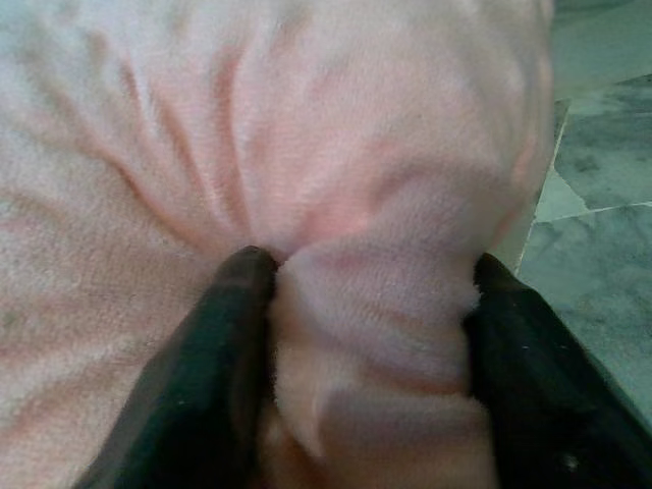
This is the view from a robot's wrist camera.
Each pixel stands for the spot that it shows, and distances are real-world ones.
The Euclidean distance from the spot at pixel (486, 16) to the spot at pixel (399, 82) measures 4 cm.
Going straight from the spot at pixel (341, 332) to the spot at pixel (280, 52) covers 7 cm.
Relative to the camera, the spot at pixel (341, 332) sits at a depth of 7 cm.
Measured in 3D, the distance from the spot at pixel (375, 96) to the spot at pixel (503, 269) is 4 cm.
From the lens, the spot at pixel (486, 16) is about 10 cm away.
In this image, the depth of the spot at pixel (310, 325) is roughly 7 cm.
